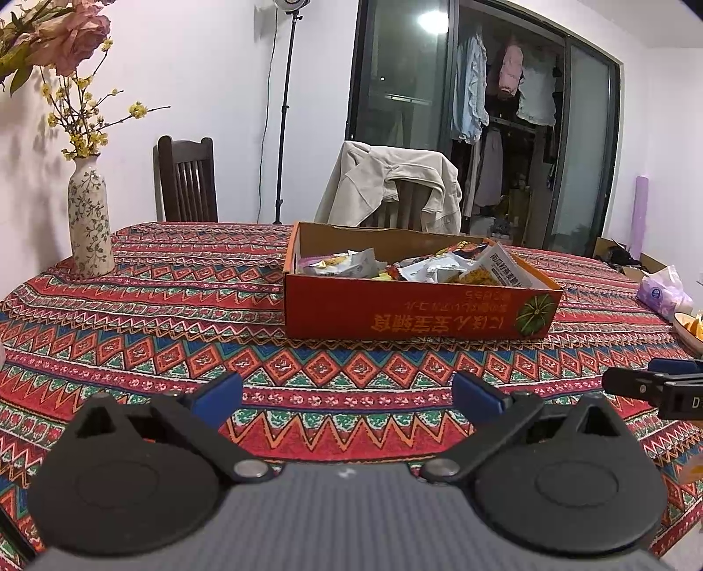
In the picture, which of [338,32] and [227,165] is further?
[338,32]

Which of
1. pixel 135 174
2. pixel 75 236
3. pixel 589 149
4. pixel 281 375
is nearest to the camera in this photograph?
pixel 281 375

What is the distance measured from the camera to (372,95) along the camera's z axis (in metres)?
1.87

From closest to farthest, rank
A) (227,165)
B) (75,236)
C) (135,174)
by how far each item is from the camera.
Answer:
(75,236), (135,174), (227,165)

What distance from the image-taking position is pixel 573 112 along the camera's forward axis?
186.8 cm

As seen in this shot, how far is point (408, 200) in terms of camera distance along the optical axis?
131.0 centimetres

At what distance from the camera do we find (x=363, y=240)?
0.52m

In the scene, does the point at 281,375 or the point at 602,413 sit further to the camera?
the point at 281,375

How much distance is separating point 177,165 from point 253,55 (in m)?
1.06

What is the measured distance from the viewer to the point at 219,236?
0.65m

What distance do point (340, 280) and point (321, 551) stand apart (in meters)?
0.27

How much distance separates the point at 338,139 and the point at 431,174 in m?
0.87

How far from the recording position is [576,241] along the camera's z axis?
7.877 feet

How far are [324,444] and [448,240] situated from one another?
0.42 metres

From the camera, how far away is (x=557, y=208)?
7.304 ft

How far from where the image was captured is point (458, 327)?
342mm

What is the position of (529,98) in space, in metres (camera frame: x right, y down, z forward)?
(1.730, -1.849, 2.373)

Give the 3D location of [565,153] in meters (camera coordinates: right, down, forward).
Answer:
(1.733, -1.105, 2.023)

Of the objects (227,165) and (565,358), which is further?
(227,165)

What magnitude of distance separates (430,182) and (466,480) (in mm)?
1325

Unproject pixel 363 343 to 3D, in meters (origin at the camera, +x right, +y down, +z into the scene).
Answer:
(0.016, 0.052, 0.334)

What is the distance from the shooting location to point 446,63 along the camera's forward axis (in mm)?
1743

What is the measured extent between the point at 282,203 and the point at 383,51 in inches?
49.16
